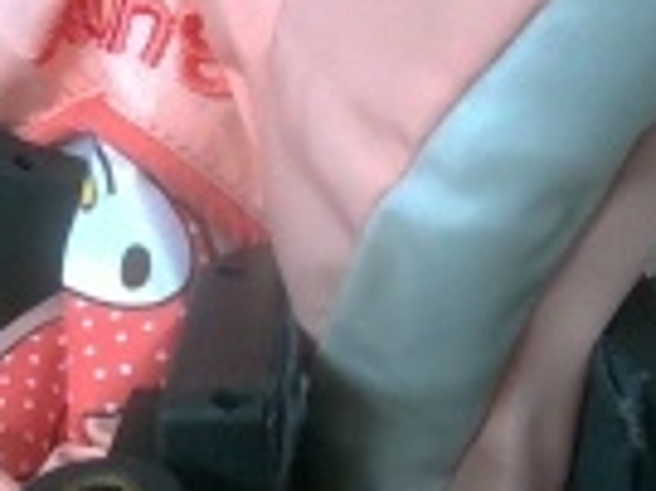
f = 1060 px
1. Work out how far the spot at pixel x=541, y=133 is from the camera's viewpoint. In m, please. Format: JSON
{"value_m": 0.071}
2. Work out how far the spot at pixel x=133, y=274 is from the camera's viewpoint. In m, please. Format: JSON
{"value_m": 0.093}
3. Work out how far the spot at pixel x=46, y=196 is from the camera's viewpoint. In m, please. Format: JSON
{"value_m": 0.094}
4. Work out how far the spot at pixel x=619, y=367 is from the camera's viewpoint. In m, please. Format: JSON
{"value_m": 0.082}
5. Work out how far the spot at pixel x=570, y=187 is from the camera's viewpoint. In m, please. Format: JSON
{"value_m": 0.074}
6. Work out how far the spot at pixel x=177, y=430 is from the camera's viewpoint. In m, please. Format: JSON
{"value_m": 0.071}
